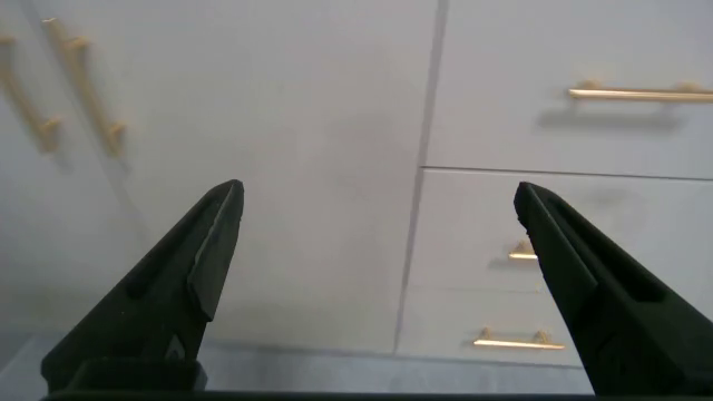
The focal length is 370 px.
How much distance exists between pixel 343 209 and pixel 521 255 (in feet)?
0.90

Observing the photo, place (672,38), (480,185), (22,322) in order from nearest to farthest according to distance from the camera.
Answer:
(672,38) < (480,185) < (22,322)

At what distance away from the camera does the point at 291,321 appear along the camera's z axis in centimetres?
73.3

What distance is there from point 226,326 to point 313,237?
364mm

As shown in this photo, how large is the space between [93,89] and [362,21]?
1.074 ft

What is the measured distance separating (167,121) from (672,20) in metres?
0.54

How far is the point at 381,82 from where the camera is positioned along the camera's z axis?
15.57 inches

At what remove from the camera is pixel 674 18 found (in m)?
0.33

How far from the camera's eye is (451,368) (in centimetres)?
80.9

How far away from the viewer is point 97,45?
0.39m

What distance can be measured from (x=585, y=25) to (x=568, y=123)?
4.11 inches

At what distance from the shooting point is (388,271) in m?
0.60

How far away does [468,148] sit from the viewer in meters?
0.44

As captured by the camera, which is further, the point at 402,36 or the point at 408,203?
the point at 408,203

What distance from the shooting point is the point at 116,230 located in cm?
59.0

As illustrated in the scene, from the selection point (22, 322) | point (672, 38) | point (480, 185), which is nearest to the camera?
point (672, 38)

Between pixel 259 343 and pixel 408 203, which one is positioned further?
pixel 259 343

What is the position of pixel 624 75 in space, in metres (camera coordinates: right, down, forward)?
(0.274, -0.127, 0.367)

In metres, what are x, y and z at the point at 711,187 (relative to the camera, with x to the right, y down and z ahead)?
(0.438, -0.015, 0.443)

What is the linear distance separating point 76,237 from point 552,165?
2.420 ft

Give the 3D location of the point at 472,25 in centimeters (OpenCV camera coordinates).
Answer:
(11.4, -16.9, 35.0)

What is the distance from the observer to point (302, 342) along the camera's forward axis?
0.78 m
